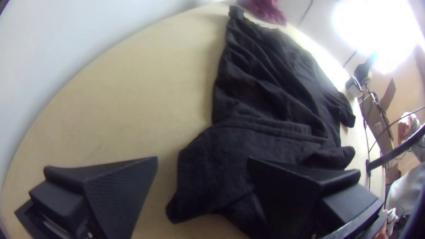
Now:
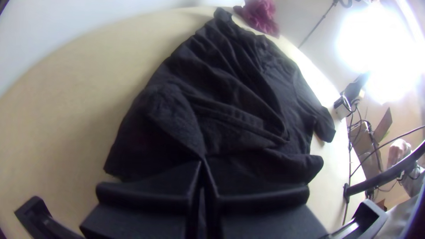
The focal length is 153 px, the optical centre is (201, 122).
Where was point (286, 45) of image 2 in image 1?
[293, 32]
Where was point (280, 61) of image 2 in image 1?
[301, 56]
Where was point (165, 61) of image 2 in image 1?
[216, 82]
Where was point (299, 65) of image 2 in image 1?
[311, 52]
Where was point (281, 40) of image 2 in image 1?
[289, 28]
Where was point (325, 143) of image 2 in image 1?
[348, 129]
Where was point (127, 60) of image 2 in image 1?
[173, 86]
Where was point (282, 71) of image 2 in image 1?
[305, 67]
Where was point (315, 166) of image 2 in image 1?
[350, 156]
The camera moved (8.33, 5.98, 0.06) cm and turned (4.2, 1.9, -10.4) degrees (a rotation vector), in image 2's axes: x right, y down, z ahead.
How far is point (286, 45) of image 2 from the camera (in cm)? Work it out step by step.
Same point in image 1: (293, 32)
Lens distortion: too large to triangulate
Depth ≈ 54.8 cm
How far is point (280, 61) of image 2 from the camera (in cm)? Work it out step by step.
Same point in image 1: (301, 56)
Lens distortion: too large to triangulate
Depth ≈ 37.4 cm
